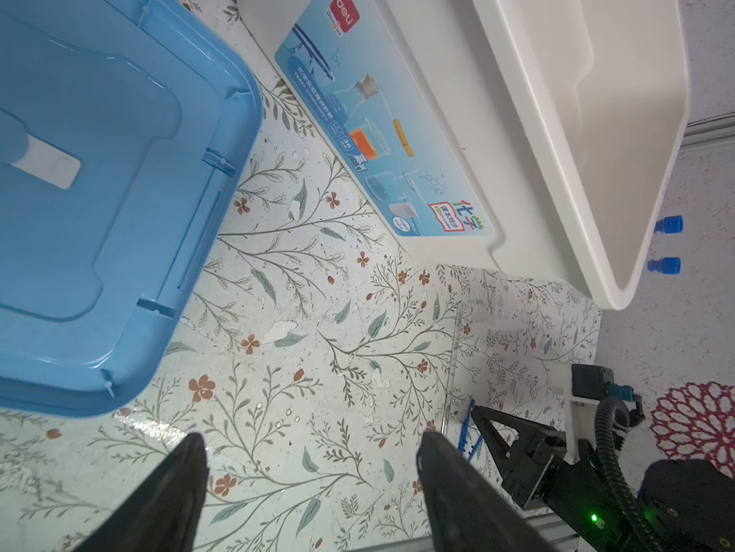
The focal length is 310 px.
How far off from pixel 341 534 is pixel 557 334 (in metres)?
0.480

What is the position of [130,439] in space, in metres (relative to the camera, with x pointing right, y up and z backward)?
(-0.160, -0.104, -0.186)

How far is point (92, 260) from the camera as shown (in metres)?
0.164

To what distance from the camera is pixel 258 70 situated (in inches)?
9.19

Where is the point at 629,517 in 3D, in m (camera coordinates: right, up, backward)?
(0.188, -0.166, -0.266)

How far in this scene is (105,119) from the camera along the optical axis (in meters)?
0.165

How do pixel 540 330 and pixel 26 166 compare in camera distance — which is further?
pixel 540 330

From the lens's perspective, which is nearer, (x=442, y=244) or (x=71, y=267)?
(x=71, y=267)

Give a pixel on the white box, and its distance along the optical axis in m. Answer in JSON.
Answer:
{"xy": [608, 143], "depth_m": 0.323}

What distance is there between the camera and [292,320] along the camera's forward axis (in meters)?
0.262

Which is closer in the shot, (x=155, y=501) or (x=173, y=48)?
(x=155, y=501)

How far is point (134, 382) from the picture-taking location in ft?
0.583

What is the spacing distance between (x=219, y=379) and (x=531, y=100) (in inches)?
9.71

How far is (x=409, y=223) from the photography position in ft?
0.947

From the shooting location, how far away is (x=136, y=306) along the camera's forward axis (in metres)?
0.180

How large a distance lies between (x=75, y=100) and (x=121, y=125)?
0.025 meters

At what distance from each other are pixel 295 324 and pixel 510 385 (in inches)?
15.05

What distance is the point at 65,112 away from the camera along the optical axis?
15.3cm

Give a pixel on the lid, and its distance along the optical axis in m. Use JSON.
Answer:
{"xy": [45, 214], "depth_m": 0.149}
